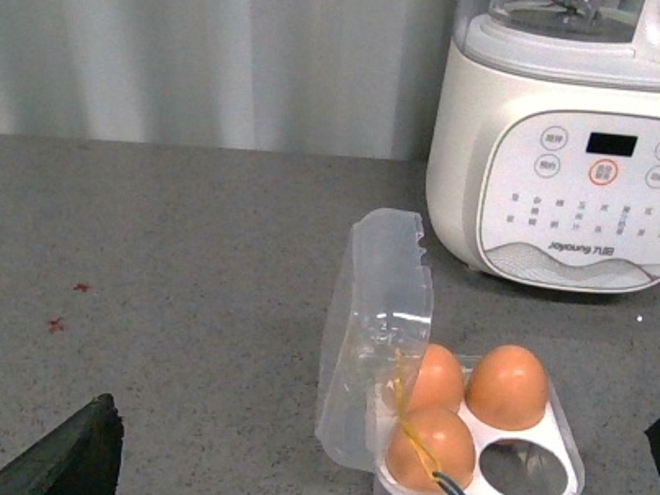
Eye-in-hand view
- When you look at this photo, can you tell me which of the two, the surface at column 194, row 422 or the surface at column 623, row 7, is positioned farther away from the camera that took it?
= surface at column 623, row 7
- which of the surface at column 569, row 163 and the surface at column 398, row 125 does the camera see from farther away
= surface at column 398, row 125
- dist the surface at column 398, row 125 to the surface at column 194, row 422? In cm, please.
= 44.3
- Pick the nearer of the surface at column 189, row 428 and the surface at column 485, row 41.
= surface at column 189, row 428
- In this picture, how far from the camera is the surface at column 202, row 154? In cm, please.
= 73.0
